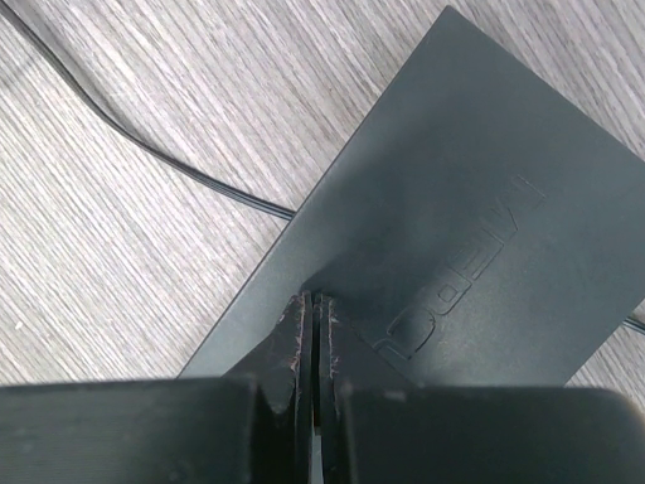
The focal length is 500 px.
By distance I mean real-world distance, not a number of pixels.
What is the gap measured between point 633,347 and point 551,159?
0.283 feet

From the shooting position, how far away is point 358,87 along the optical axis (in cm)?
16.5

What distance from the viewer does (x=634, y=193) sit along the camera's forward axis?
13.7 centimetres

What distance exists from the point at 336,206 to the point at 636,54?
11.0 cm

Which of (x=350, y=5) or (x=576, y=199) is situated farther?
(x=350, y=5)

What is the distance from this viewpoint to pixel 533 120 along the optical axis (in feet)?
0.445

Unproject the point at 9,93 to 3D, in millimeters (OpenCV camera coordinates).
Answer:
(-108, -51, 171)

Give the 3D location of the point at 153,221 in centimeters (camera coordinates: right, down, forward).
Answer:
(-6.0, -0.7, 17.6)

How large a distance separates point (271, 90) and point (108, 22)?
0.059 m

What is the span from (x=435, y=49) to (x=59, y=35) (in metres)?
0.125

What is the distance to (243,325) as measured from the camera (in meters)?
0.154

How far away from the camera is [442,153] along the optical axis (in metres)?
0.139

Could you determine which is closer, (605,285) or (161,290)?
(605,285)

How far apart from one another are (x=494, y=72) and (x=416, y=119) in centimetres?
2.4

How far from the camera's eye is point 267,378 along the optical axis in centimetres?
8.4

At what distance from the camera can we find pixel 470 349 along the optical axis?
14.9cm

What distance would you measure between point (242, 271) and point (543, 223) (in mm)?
101

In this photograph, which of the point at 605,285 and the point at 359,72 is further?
the point at 359,72

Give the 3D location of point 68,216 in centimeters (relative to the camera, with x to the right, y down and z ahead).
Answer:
(-9.1, -0.9, 17.8)

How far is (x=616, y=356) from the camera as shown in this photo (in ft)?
0.575

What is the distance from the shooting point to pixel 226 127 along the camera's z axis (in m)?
0.170
